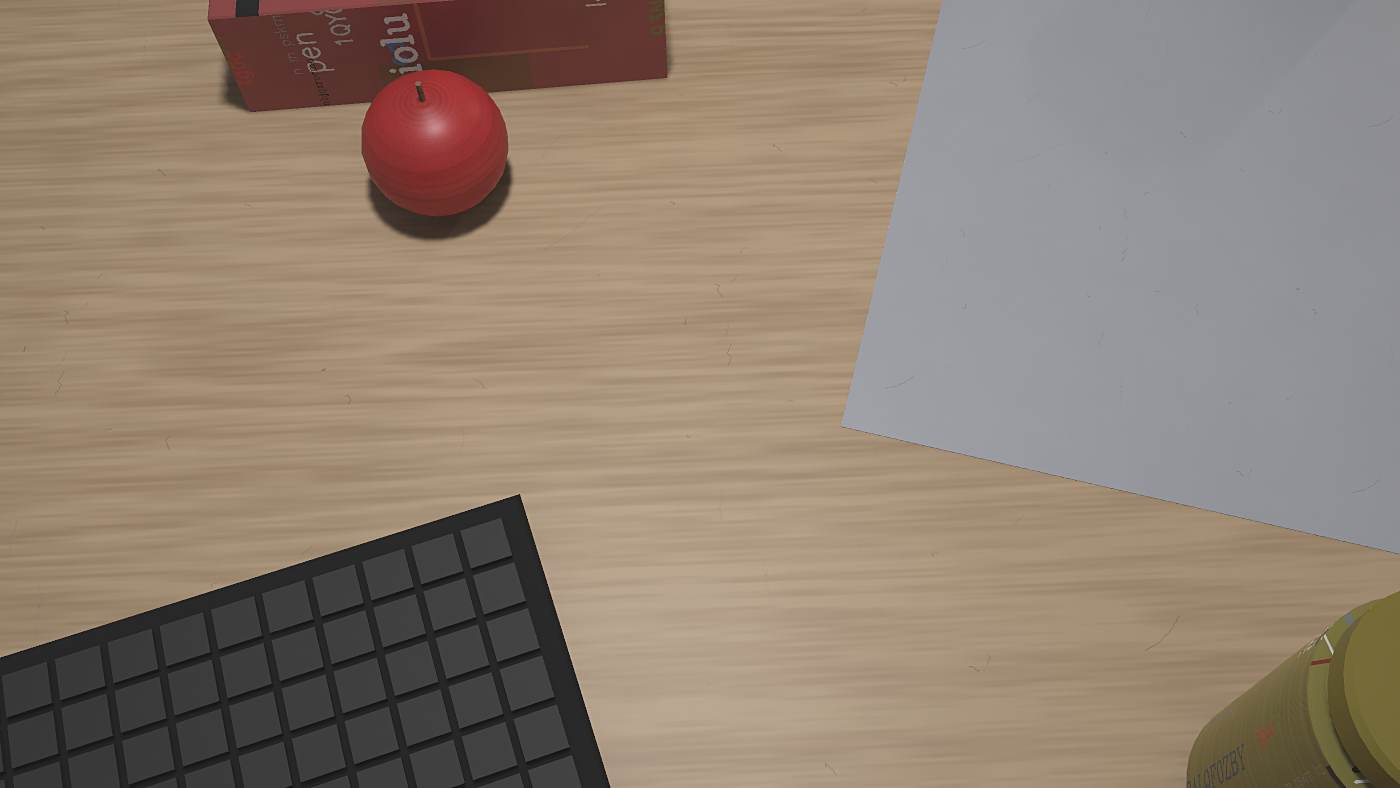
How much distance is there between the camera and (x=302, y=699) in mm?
491

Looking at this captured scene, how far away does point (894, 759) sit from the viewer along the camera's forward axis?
496 mm

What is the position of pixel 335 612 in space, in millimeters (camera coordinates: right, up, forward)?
(-135, -81, 506)

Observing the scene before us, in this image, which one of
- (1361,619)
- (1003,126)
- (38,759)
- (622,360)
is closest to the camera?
(1361,619)

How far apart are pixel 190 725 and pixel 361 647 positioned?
64mm

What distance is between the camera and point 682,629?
0.519 m

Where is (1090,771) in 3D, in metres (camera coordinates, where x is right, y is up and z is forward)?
(0.141, -0.136, 0.493)

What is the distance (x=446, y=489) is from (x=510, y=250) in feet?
0.378

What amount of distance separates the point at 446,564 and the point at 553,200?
7.15 inches

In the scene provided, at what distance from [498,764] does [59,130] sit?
37.0cm

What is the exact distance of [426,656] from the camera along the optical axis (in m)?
0.497

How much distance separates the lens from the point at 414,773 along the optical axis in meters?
0.478

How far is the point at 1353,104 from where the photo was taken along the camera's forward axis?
632 millimetres

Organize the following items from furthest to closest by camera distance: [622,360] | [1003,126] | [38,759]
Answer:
1. [1003,126]
2. [622,360]
3. [38,759]

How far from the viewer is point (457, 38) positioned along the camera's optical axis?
0.605 meters

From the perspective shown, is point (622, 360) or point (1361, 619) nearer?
point (1361, 619)

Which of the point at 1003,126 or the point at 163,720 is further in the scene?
the point at 1003,126

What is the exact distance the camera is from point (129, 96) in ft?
2.102

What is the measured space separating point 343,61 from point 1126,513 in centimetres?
38.8

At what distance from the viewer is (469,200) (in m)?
0.583

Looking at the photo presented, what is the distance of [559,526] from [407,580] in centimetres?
6.3

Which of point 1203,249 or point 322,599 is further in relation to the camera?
point 1203,249

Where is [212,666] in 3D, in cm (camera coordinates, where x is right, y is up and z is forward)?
(-17.7, -9.9, 49.6)
